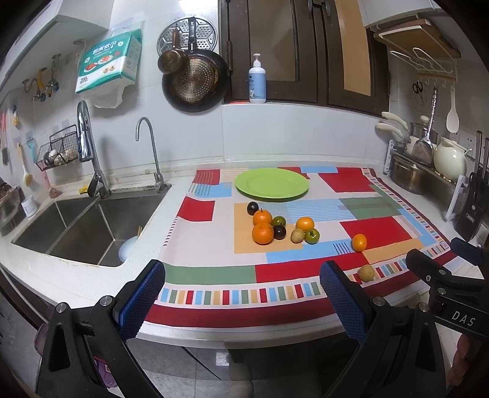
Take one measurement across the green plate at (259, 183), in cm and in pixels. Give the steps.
True size ≈ 21.7 cm
Edges: (235, 183), (308, 183)
Size in the image = 308 - 235 = 73 px
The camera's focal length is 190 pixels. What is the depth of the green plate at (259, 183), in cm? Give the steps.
Distance from the camera = focal length * true size / size in the image = 190 * 21.7 / 73 = 56.5 cm
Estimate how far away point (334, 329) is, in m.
0.191
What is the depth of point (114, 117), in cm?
53.6
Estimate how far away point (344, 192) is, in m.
0.520
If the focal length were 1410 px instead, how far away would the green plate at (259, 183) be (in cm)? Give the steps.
Distance from the camera = focal length * true size / size in the image = 1410 * 21.7 / 73 = 419.1 cm
